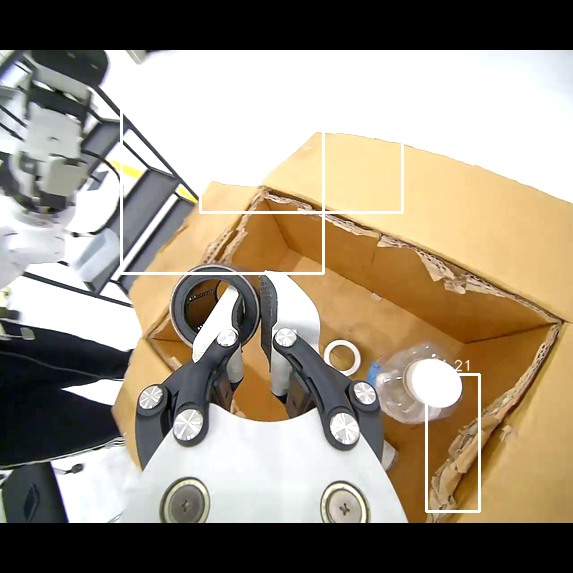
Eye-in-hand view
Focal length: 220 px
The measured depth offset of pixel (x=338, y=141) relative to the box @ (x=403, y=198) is 0.044 metres.
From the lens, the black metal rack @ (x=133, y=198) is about 1.161 metres away.
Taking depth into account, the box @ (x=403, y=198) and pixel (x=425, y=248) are 0.055 metres apart.
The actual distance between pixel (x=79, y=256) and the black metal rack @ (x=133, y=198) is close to 0.398 metres.
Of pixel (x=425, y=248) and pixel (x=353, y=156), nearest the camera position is pixel (x=425, y=248).
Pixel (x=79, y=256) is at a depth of 1.016 metres.
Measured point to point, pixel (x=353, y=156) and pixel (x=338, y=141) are 0.031 metres apart.
